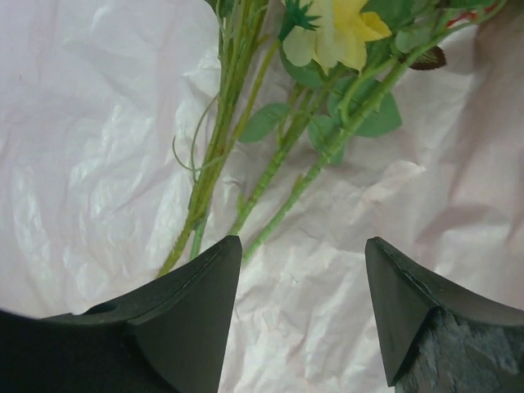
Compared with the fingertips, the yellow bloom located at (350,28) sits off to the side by 0.020 m right.
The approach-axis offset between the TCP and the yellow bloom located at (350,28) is 0.069 m.
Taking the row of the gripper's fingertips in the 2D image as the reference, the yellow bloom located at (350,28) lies above it.
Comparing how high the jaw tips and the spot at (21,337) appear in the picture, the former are higher.
